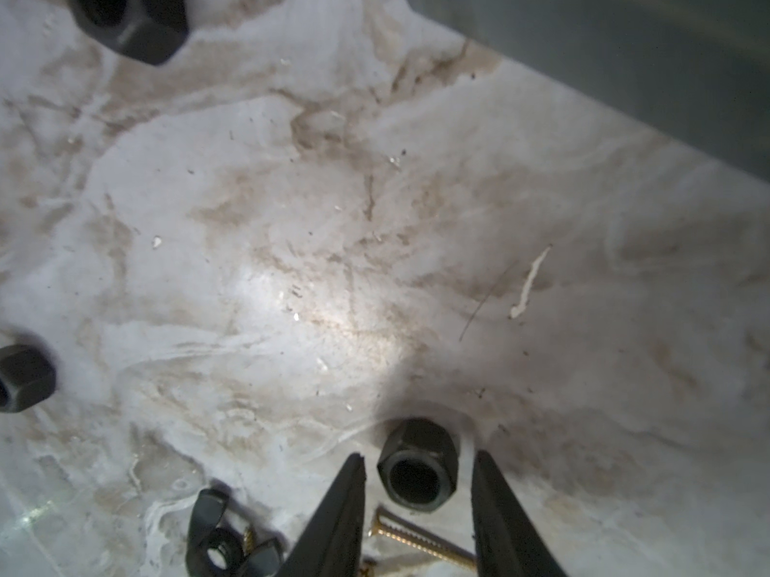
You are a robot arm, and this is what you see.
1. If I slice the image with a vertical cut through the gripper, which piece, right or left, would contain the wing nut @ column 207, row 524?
left
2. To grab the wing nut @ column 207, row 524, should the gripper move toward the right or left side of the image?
left
